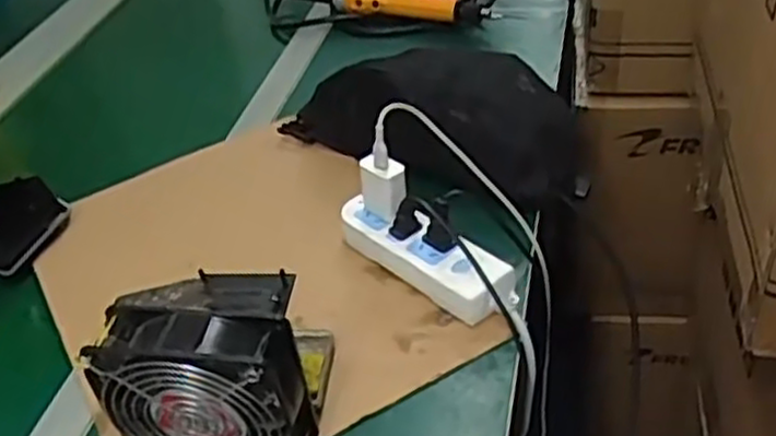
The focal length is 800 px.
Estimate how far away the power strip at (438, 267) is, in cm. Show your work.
Opposite edges: (345, 203), (512, 305)
Actual size ≈ 16.2 cm
Size in the image = √((512 − 345)² + (305 − 203)²) = 196 px
Distance = focal length × actual size ÷ size in the image = 800 × 16.2 ÷ 196 = 66.1 cm
